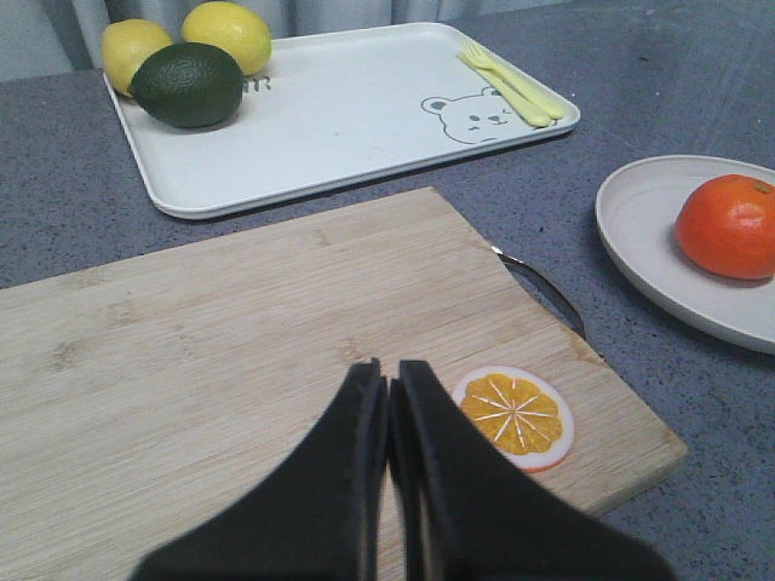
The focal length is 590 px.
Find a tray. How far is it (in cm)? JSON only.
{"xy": [340, 114], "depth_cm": 53.4}
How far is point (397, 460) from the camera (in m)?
0.110
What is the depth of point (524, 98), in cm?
56.4
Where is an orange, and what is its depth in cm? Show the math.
Location: (724, 224)
Opposite edges: (724, 176), (724, 275)
Span in pixels = 275 - 176 = 99 px
Actual span ≈ 6.4 cm
Depth = focal length · actual span / span in pixels = 590 · 6.4 / 99 = 38.1 cm
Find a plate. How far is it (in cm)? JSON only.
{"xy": [642, 199], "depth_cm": 44.8}
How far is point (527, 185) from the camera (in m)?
0.470
